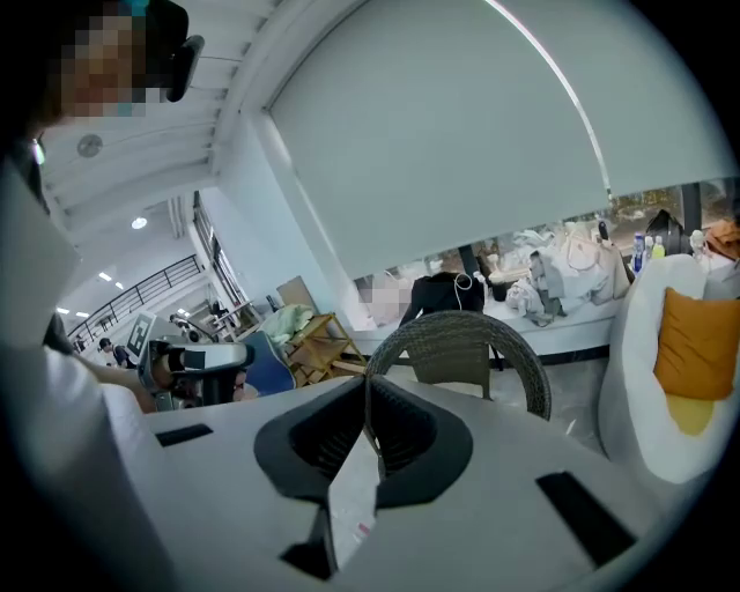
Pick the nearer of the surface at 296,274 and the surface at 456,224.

I'd say the surface at 456,224.

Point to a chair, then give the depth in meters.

463,341, 0.5 m

